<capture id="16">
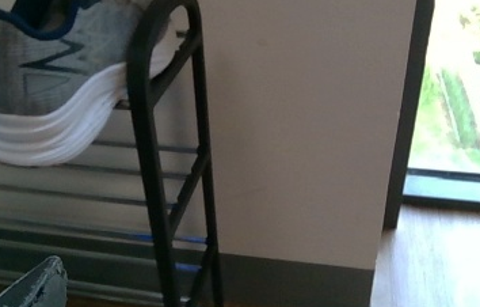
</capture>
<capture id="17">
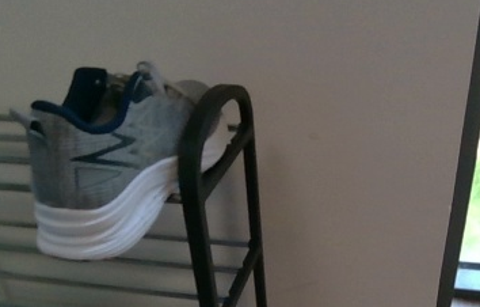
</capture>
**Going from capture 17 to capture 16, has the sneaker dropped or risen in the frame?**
risen

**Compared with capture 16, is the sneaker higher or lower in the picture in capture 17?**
lower

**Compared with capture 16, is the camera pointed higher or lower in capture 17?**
higher

